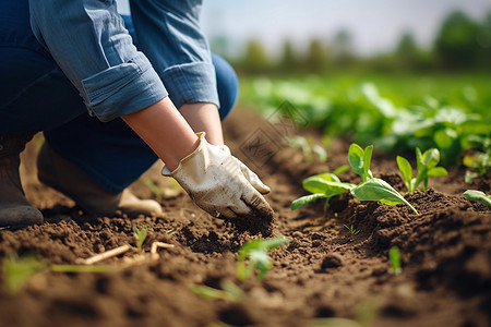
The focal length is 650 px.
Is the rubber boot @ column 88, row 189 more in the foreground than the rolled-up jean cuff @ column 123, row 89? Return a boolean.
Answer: false
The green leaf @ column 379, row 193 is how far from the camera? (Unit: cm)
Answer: That's 107.5 centimetres.
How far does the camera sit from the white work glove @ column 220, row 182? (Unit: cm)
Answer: The white work glove @ column 220, row 182 sits about 104.1 centimetres away.
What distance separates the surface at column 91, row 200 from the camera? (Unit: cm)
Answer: Estimated at 128.9 centimetres.
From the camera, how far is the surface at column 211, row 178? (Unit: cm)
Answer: It's about 103.7 centimetres away.
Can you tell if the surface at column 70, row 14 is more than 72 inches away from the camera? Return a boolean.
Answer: false
